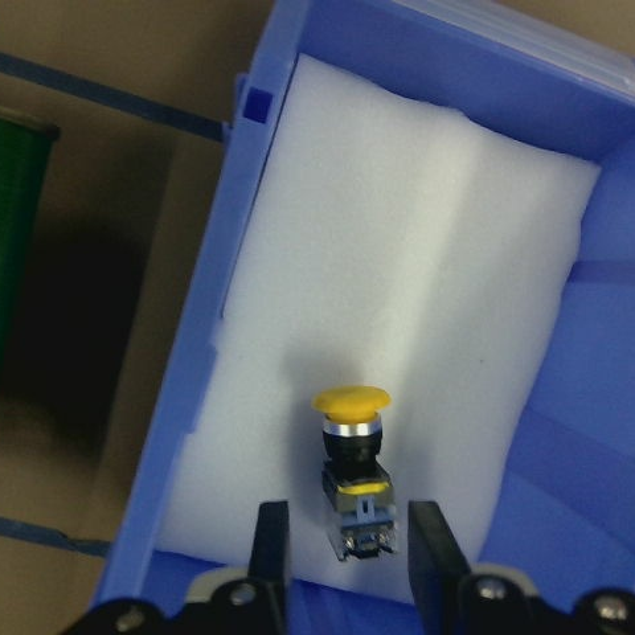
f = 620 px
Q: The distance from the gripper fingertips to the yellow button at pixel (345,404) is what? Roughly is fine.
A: 13 cm
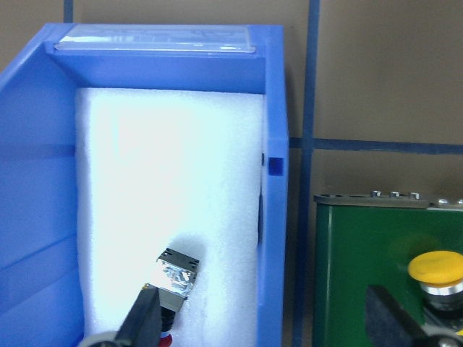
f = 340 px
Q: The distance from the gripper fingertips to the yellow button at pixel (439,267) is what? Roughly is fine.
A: 16 cm
